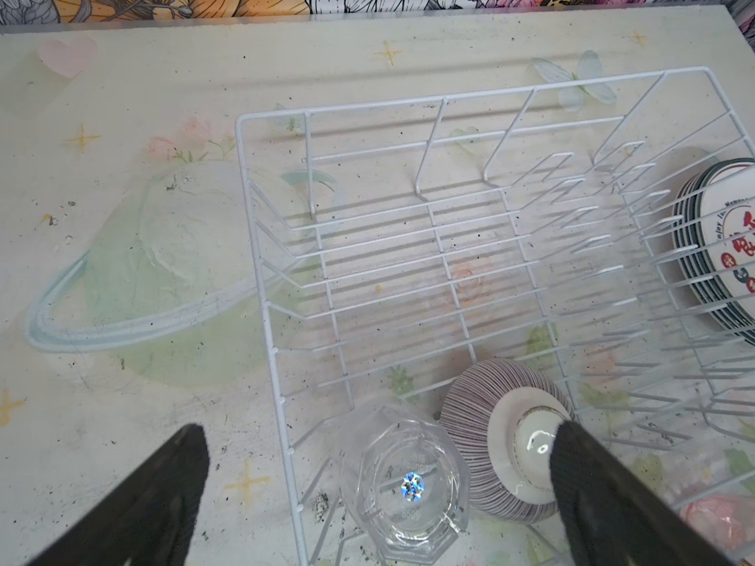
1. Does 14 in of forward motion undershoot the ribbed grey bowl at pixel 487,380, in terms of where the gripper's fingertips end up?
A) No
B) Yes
A
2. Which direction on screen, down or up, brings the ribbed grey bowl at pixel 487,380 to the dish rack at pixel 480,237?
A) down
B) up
B
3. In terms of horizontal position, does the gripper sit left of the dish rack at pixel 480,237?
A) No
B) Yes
B
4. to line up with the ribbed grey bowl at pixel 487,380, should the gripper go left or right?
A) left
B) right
B
